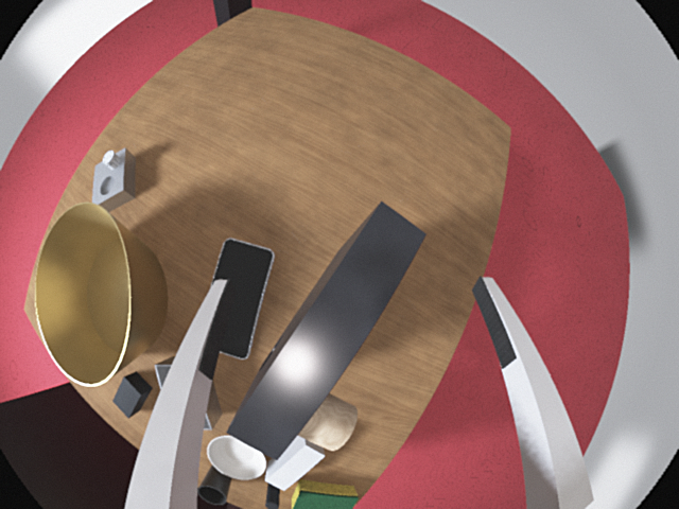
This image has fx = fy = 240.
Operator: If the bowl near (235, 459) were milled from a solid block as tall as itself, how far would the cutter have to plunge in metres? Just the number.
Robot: 0.023
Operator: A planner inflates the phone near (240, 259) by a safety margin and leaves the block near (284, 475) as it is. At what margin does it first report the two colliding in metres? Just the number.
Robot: 0.133
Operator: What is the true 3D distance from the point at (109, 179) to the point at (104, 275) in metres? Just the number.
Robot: 0.159
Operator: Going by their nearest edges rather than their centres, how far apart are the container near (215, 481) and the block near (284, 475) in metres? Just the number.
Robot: 0.067
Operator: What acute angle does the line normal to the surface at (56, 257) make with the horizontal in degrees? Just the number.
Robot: 10
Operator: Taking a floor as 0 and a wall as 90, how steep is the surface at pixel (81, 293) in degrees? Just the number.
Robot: 78
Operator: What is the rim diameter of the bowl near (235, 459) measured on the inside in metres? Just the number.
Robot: 0.084
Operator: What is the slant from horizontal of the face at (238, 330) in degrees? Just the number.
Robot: 0
